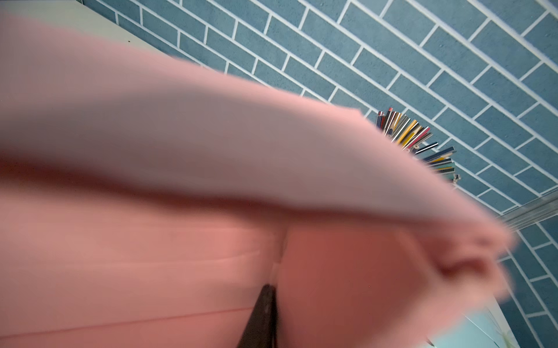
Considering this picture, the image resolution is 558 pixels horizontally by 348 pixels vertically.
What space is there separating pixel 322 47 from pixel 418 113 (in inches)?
9.83

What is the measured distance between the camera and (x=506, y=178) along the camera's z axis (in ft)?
1.570

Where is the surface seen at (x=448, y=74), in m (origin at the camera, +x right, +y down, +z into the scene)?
(0.321, -0.199, 0.385)

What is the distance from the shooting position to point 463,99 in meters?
0.404

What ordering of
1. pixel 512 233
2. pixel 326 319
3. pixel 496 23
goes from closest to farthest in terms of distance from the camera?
pixel 326 319
pixel 496 23
pixel 512 233

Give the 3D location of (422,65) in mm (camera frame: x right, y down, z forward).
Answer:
(272, -215, 387)

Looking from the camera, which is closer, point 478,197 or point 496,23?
point 496,23

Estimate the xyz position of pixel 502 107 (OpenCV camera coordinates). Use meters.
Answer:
(0.441, -0.143, 0.396)

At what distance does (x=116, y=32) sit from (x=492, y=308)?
38.86 inches

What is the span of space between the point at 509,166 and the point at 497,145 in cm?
7.1

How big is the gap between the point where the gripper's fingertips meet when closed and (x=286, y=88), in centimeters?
46.3

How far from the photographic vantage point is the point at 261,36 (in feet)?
1.387

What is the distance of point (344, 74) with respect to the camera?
428 millimetres

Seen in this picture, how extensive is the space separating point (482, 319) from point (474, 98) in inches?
16.17

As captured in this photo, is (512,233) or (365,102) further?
(512,233)

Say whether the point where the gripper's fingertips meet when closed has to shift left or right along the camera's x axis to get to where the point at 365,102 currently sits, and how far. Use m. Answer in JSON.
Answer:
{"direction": "right", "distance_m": 0.189}

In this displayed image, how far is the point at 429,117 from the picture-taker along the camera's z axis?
437 mm

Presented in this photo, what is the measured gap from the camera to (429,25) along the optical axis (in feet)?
1.153

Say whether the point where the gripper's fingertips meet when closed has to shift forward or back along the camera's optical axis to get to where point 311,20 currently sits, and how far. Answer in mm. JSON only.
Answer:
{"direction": "forward", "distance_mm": 292}

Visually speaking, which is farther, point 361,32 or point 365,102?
point 365,102

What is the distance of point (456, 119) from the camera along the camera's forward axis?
1.405 ft

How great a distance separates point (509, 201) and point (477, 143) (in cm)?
20.7

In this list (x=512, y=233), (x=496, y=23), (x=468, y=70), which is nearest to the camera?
(x=496, y=23)

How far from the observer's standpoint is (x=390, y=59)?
393 millimetres

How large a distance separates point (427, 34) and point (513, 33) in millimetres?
129

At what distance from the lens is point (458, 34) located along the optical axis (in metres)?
0.349

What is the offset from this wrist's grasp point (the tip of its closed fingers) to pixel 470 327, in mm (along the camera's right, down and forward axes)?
(336, 194, 256)
